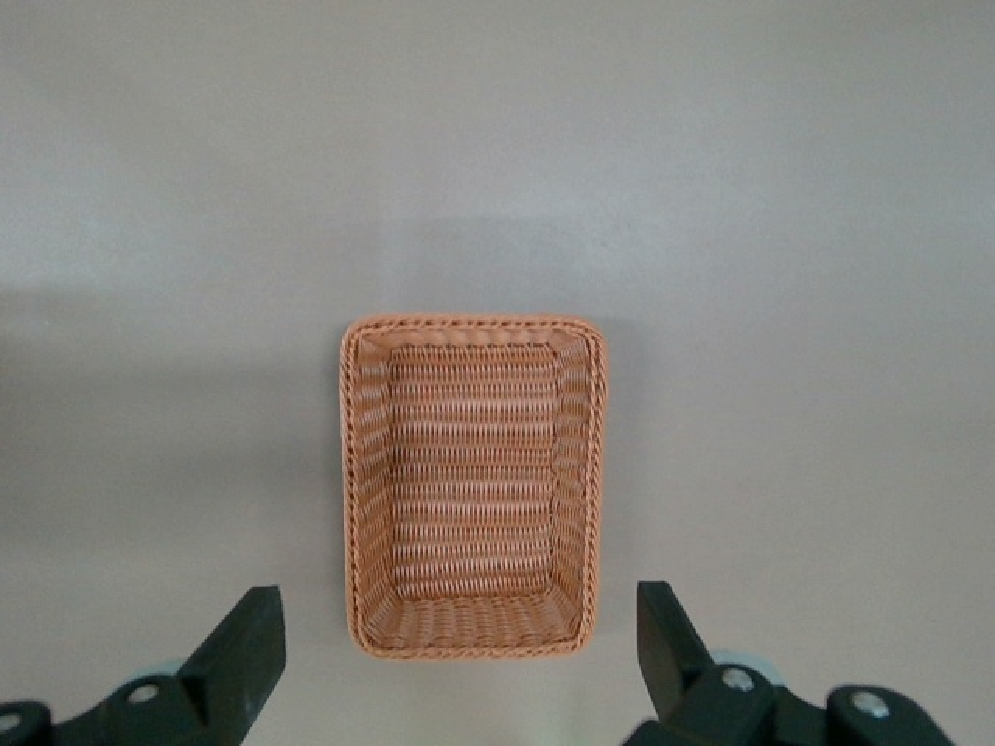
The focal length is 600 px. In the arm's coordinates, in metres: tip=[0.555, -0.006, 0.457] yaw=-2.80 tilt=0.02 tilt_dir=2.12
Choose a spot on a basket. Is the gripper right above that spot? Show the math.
Basket: pixel (474, 412)
Spot straight below the gripper: (484, 376)
Offset right in the picture ≈ -0.010 m
Offset up in the picture ≈ -0.037 m
Picture right, in the arm's axes = (cos(yaw), sin(yaw)) = (cos(-2.80), sin(-2.80)) = (-0.942, -0.335)
Picture up, in the arm's axes = (-sin(yaw), cos(yaw)) = (0.335, -0.942)
Move = offset right * picture right + offset up * picture up = -0.010 * (-0.942, -0.335) + (-0.037) * (0.335, -0.942) = (-0.003, 0.038) m
Goal = tip + move = (0.555, -0.006) + (-0.003, 0.038) = (0.552, 0.032) m
Distance to move = sqrt((-0.003)^2 + 0.038^2) = 0.038 m
Lined up (within 0.02 m)? 0.038 >= 0.02, so no
